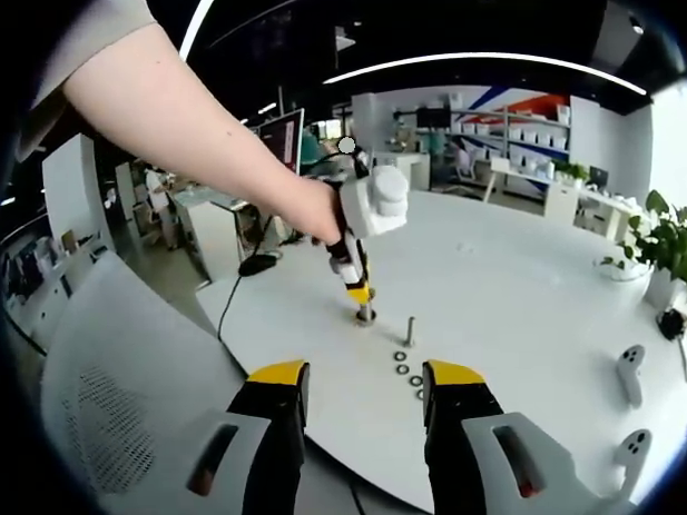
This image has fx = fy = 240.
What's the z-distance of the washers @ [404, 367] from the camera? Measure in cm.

I'd estimate 30.6 cm.

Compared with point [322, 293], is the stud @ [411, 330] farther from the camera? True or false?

False

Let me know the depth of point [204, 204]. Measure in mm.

I'd say 1695 mm.

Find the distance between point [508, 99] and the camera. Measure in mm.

Point [508, 99] sits about 3304 mm away.

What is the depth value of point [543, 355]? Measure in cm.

Roughly 25.6 cm from the viewpoint.

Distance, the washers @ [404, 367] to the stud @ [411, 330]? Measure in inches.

About 2.2 in apart.

